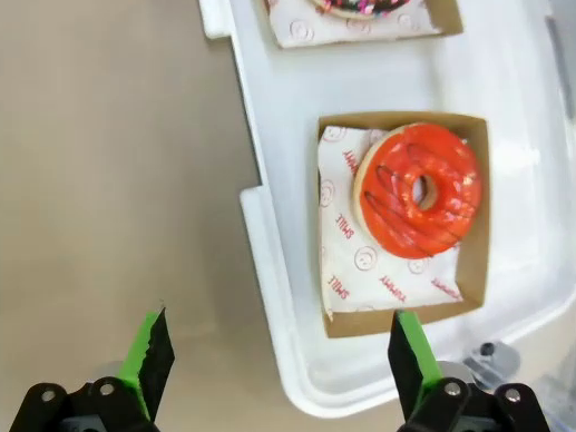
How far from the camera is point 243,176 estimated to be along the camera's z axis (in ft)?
0.876

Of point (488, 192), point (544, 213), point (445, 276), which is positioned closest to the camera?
point (488, 192)

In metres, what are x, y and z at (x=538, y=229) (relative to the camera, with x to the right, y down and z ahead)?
(0.233, 0.014, 0.325)

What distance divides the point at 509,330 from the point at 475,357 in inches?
2.35

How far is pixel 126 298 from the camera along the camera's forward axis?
0.857ft

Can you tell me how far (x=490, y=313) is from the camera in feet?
1.044

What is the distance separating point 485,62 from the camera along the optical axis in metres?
0.290

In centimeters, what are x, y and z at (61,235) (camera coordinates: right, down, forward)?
(-15.5, 1.4, 24.7)

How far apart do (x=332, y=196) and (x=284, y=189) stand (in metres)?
0.032

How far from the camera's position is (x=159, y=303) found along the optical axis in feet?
0.874

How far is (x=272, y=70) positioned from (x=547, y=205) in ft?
0.911

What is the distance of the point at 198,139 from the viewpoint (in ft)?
0.847

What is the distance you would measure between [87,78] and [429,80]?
0.806 ft

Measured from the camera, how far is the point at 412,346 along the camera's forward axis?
11.2cm

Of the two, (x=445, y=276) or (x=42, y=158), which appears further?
(x=445, y=276)

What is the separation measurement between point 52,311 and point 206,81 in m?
0.196

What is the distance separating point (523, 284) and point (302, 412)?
22.9 cm

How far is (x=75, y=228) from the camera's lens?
24.8cm

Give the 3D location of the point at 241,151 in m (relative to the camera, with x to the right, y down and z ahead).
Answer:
(-0.031, -0.043, 0.265)

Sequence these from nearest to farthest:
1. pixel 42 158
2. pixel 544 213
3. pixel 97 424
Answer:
pixel 97 424 → pixel 42 158 → pixel 544 213

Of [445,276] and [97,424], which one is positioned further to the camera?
[445,276]

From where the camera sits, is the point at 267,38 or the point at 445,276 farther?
the point at 445,276

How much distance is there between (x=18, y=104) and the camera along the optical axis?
229 millimetres
